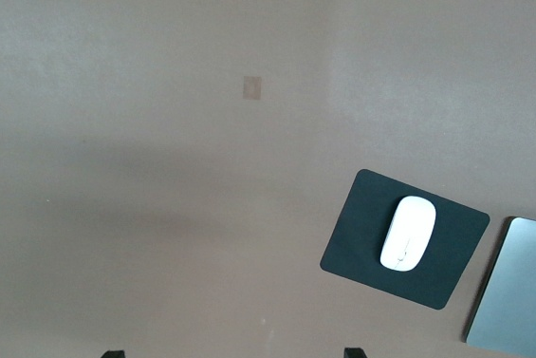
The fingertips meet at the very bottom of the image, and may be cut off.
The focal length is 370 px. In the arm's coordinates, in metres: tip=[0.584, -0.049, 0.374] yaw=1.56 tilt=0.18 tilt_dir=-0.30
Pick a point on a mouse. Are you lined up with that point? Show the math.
Mouse: pixel (409, 234)
Spot straight below the gripper: (266, 192)
Error right in the picture ≈ 0.203 m
Error up in the picture ≈ -0.058 m
Picture right, in the arm's axes = (cos(yaw), sin(yaw)) = (cos(1.56), sin(1.56)) = (0.011, 1.000)
Picture up, in the arm's axes = (-sin(yaw), cos(yaw)) = (-1.000, 0.011)
Move = error right × picture right + error up × picture up = 0.203 × (0.011, 1.000) + (-0.058) × (-1.000, 0.011) = (0.060, 0.202) m
Target = tip + move = (0.584, -0.049) + (0.060, 0.202) = (0.644, 0.153) m
Length of the move = √(0.060² + 0.202²) = 0.211 m
Lined up (within 0.02 m)? 0.211 ≥ 0.02, so no
